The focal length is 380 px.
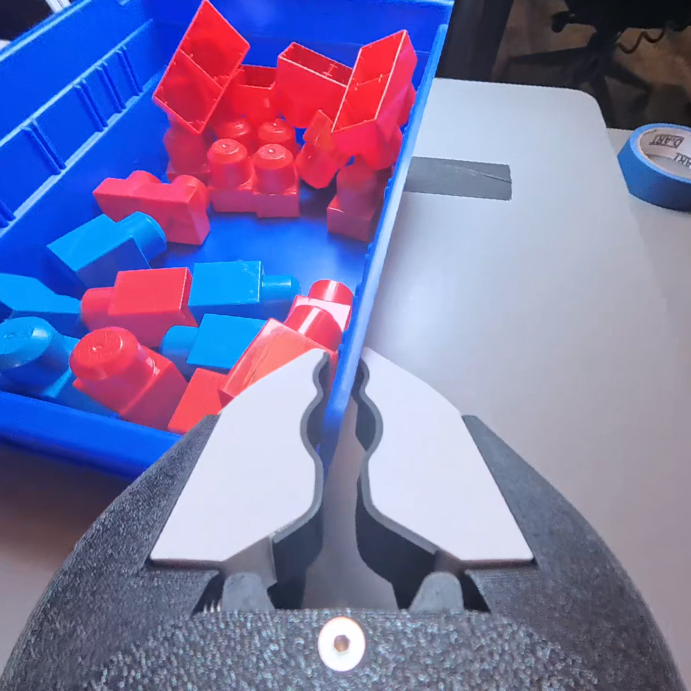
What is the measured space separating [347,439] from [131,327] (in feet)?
0.412

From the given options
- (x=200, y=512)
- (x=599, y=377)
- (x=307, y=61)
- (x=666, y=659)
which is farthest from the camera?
(x=307, y=61)

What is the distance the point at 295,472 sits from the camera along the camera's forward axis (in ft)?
0.254

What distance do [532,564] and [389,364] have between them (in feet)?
0.214

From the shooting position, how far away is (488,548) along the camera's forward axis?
6.3 cm

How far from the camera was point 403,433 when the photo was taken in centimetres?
8.8

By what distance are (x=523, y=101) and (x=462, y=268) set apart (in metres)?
0.240

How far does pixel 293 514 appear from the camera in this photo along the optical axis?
0.068m

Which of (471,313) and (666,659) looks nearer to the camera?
(666,659)

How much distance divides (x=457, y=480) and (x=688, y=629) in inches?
6.80

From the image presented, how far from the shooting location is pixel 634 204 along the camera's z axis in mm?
366

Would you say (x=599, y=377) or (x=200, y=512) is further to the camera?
(x=599, y=377)

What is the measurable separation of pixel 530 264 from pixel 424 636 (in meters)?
0.270

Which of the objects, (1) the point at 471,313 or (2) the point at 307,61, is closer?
(1) the point at 471,313

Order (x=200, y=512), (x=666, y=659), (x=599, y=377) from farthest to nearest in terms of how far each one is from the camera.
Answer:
(x=599, y=377)
(x=200, y=512)
(x=666, y=659)

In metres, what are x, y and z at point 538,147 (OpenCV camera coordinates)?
(0.168, -0.170, 0.351)

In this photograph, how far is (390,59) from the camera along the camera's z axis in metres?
0.238

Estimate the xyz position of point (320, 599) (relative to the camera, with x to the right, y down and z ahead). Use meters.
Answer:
(-0.011, 0.111, 0.157)

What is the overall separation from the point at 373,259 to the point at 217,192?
0.181 meters

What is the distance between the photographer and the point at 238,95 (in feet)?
0.918

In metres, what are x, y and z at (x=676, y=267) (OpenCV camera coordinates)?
(0.271, -0.062, 0.322)

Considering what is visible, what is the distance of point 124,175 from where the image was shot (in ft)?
0.892

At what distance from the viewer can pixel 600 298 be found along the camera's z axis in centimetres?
25.5
